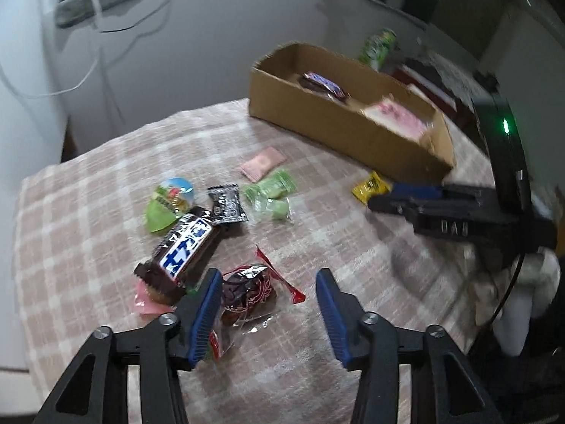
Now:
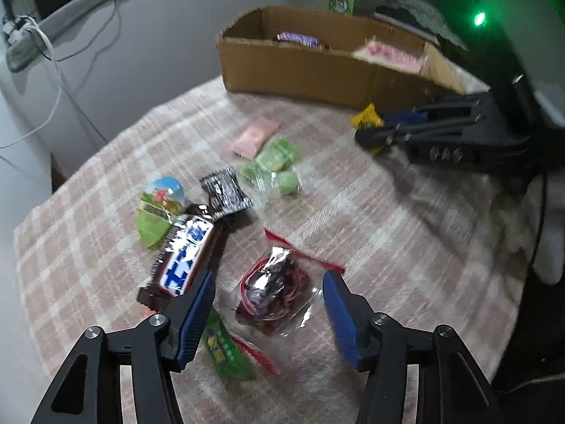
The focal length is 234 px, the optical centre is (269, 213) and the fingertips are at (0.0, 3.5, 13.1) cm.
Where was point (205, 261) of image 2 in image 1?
[199, 255]
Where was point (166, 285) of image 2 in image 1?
[164, 265]
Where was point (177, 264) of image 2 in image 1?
[177, 252]
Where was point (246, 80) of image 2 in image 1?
[267, 110]
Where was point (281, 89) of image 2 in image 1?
[295, 126]
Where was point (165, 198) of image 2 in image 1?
[177, 196]
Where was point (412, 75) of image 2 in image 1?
[411, 142]
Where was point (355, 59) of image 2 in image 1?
[365, 118]
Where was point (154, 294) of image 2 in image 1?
[151, 271]
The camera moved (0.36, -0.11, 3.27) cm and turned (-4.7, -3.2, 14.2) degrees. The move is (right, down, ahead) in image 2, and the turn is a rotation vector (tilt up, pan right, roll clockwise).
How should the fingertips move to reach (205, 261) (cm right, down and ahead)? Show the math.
Same point in image 1: (199, 255)
Lens distortion: small
Corrected for the turn = (199, 255) rotated by (4.7, 3.2, -14.2) degrees = (223, 249)
Disparity in x = 223 - 205 = 18 px
Pixels from centre = 223 - 269 = -46 px
Depth = (focal length * move right - pixels from centre * move ahead) / disparity = (234 * 0.36 - (-46) * 3.27) / 18 = (84.24 - (-150.42)) / 18 = 234.66 / 18 = 13.0 cm
Right of the camera ~ -3.7 cm
Down from the camera ~ 2.8 cm
From the fingertips = (right, down, depth) - fingertips = (-3.7, 2.8, 13.0) - (0.0, 3.5, 13.1) = (-3.7, -0.7, -0.1) cm
Would closing now pinch that exact spot? maybe
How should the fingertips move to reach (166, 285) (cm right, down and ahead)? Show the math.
Same point in image 1: (164, 265)
Lens distortion: large, but it has little effect on this depth
Corrected for the turn = (164, 265) rotated by (4.7, 3.2, -14.2) degrees = (194, 266)
Disparity in x = 194 - 166 = 28 px
Pixels from centre = 194 - 269 = -75 px
Depth = (focal length * move right - pixels from centre * move ahead) / disparity = (234 * 0.36 - (-75) * 3.27) / 28 = (84.24 - (-245.25)) / 28 = 329.49 / 28 = 11.8 cm
Right of the camera ~ -5.8 cm
Down from the camera ~ 4.0 cm
From the fingertips = (right, down, depth) - fingertips = (-5.8, 4.0, 11.8) - (0.0, 3.5, 13.1) = (-5.8, 0.5, -1.3) cm
Would closing now pinch that exact spot? no
